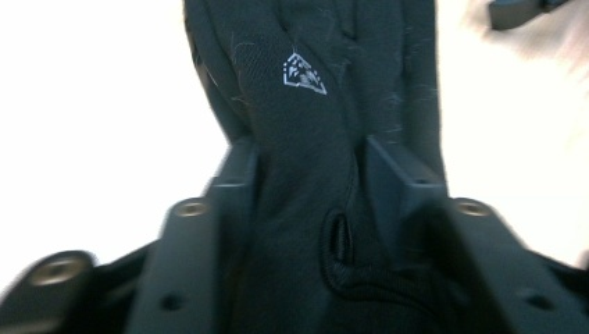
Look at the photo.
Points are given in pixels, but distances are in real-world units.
Between pixel [206, 48] and pixel [299, 301], the distance is 90 millimeters.
Depth comparison of pixel [206, 48] and pixel [299, 301]: the farther is pixel [206, 48].
Pixel [150, 149] lies at roughly 114 millimeters from the camera.
The depth of pixel [277, 71] is 102 millimeters.
